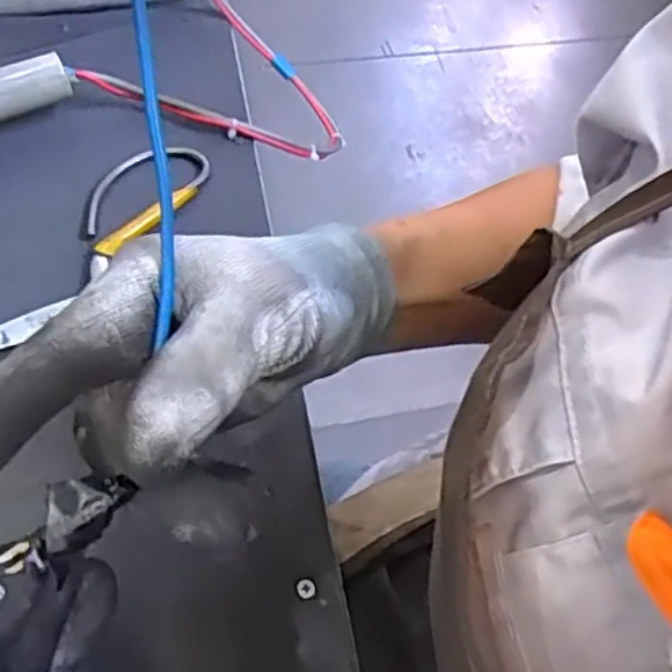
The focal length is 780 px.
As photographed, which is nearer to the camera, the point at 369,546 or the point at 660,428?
the point at 660,428

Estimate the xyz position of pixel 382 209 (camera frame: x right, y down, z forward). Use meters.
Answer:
(0.085, -0.239, 1.443)

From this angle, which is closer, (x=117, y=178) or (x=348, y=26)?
(x=117, y=178)

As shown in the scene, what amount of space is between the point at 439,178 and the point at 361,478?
1.075m

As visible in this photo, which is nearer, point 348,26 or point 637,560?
point 637,560

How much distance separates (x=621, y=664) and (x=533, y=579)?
1.11 inches

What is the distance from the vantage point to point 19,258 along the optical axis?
1.379 feet

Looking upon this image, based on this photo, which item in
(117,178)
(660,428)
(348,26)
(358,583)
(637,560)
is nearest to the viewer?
(637,560)

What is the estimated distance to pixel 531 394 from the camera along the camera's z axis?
0.758 ft

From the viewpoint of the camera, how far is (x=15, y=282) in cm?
40.9

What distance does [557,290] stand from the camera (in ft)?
0.758

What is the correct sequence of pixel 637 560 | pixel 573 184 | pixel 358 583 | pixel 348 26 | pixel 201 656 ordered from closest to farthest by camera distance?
1. pixel 637 560
2. pixel 201 656
3. pixel 573 184
4. pixel 358 583
5. pixel 348 26

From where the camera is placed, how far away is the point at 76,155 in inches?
18.23

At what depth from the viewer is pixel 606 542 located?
0.217 meters

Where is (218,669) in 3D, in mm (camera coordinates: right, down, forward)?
(-48, 131, 328)

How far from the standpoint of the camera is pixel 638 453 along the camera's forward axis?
210mm

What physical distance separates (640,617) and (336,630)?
162mm

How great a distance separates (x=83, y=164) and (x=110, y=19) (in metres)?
0.153

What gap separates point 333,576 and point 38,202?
267 millimetres

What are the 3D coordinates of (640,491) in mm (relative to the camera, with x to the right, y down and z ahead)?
(78, 39, 215)

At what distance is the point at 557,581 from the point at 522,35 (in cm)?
177.9

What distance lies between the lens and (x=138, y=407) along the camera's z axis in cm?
21.7

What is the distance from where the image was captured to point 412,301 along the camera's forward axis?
32.3cm
